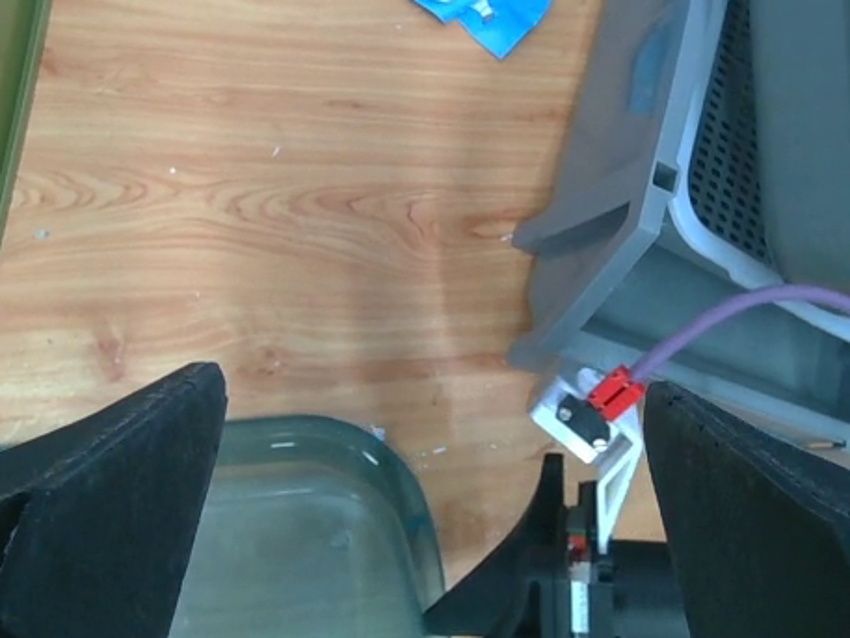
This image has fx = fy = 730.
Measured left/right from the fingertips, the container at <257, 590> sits 10.6 cm left.
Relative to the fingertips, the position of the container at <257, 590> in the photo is lower.
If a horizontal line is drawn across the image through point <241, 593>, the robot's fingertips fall above it.
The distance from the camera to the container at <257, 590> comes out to 43.1 cm.
